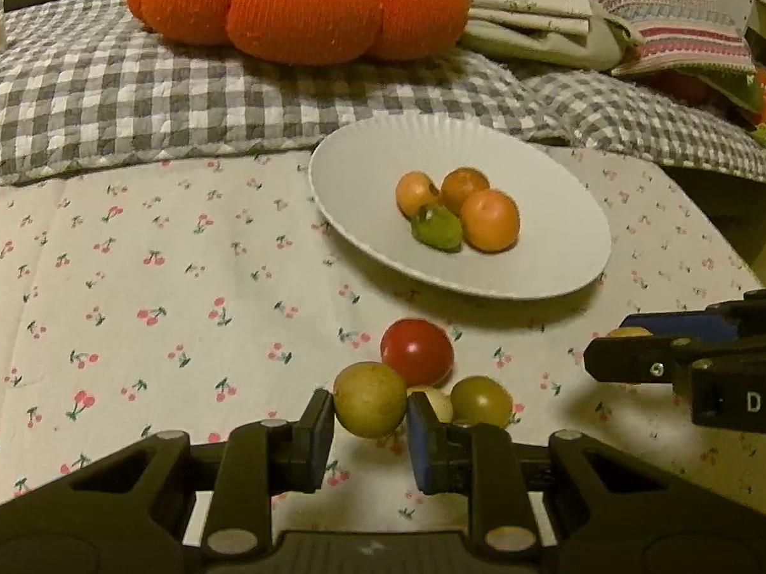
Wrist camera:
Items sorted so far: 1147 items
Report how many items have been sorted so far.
So far, 1147 items have been sorted.
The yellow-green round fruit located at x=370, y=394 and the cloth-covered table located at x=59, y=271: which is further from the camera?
cloth-covered table
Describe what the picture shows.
A black gripper holds a small yellow-green round fruit above a cherry-print cloth, with more small fruits nearby and on a white plate.
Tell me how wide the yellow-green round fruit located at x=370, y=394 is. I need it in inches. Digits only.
0.9
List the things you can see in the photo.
There are small round fruits, a white plate, a cherry-print cloth, grey checked fabric, an orange knitted object, folded cloths and black grippers.
